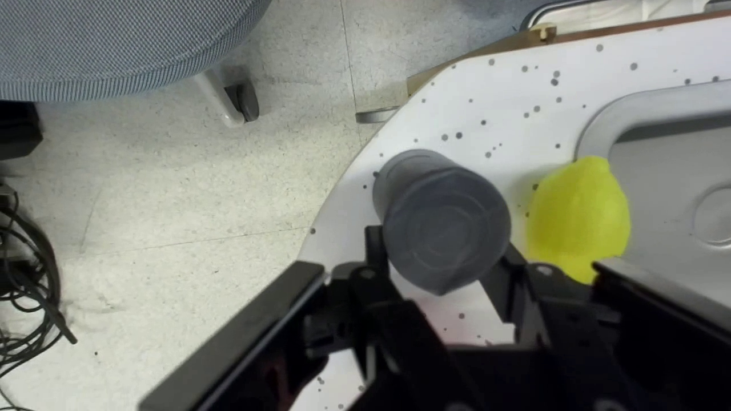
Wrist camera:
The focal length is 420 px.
depth difference (the spot at (x=185, y=285) farther than the spot at (x=291, y=49)) (cm) ... 12.3
foreground pick, the spot at (x=586, y=19) vs the spot at (x=161, y=230) ... spot at (x=586, y=19)
viewer distance to the spot at (x=146, y=296) (cm) ... 82.4
the spot at (x=200, y=110) depth (cm) ... 72.8
